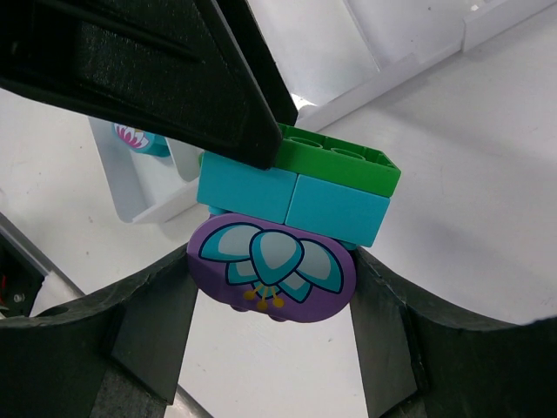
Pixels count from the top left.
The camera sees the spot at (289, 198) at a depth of 11 cm.
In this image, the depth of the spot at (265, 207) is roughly 12 cm.
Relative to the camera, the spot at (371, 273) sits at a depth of 11 cm.
